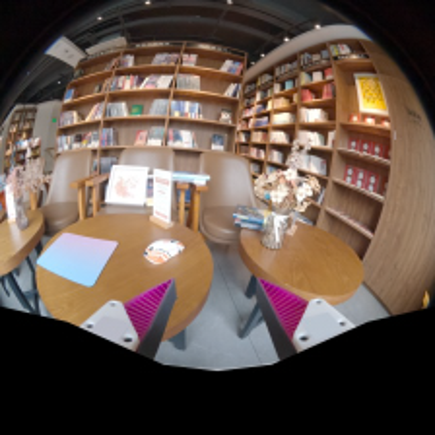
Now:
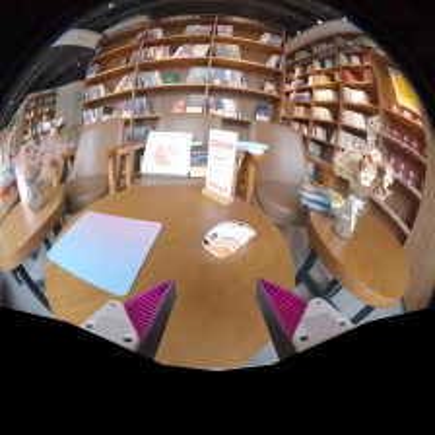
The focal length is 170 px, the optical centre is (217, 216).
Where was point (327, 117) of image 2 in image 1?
[282, 140]
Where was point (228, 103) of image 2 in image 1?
[185, 135]
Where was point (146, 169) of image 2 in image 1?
[109, 200]
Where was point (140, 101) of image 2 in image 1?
[107, 132]
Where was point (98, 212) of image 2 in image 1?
[72, 233]
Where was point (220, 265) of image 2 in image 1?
[155, 268]
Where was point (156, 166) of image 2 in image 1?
[118, 196]
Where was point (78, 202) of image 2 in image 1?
[54, 226]
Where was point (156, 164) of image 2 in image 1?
[118, 195]
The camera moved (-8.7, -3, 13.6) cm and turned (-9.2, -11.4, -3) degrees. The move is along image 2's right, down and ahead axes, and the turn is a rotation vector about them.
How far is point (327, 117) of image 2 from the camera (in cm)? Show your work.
Same point in image 1: (282, 140)
Lens distortion: too large to triangulate
Depth ≈ 191.9 cm
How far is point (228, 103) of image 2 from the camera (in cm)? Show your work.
Same point in image 1: (185, 135)
Lens distortion: too large to triangulate
Depth ≈ 156.6 cm
